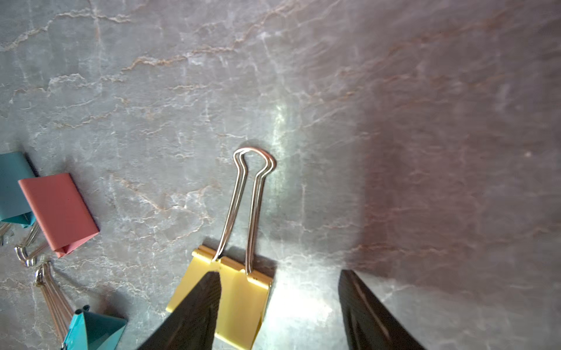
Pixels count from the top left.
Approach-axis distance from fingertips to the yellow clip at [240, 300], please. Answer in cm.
Along the tool axis, the yellow clip at [240, 300] sits beyond the tool tip by 0.6 cm.
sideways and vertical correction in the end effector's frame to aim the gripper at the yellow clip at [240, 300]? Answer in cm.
The alignment correction needed for the yellow clip at [240, 300] in the gripper frame is 2.1 cm left and 2.2 cm down.
